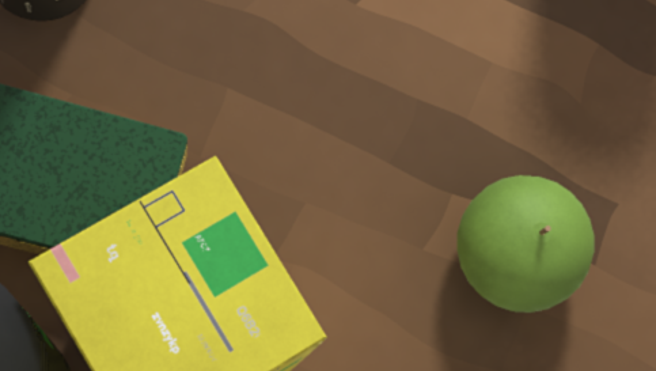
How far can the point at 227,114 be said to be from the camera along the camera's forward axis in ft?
2.147

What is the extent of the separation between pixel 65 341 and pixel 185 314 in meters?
0.207

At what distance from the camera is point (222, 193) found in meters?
0.443

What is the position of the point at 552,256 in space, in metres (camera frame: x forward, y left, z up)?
(0.598, -0.100, -0.032)

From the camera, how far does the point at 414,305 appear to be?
2.117ft

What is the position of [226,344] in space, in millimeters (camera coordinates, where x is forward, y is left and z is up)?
(432, 33, -51)

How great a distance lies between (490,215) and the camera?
23.86 inches

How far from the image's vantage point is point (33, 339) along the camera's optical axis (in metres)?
0.437

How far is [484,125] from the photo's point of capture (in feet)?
2.193

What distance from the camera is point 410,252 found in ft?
2.134

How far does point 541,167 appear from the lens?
0.667m
